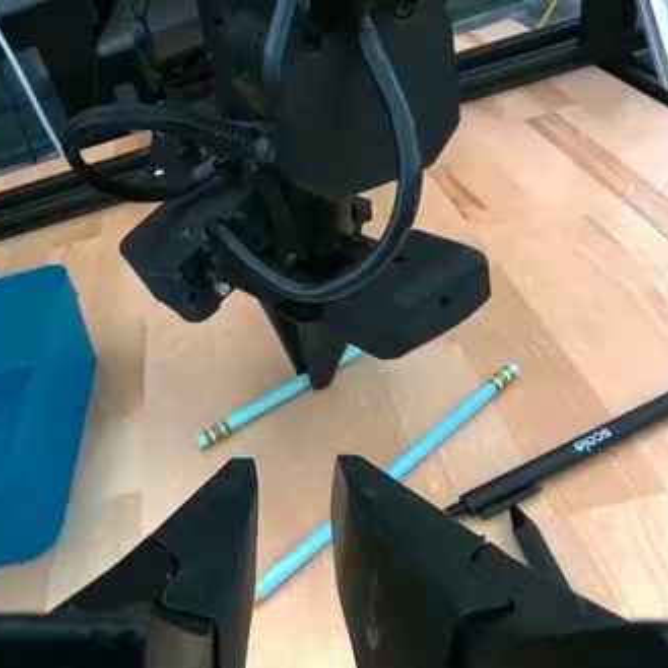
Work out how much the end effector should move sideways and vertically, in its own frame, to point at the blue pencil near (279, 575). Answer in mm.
Right by 8 mm / down by 128 mm

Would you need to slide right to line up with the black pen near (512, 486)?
Yes

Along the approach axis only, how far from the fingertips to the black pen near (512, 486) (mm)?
157 mm

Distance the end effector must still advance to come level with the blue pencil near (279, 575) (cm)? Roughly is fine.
15 cm

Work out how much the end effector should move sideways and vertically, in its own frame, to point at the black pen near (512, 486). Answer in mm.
Right by 110 mm / down by 90 mm

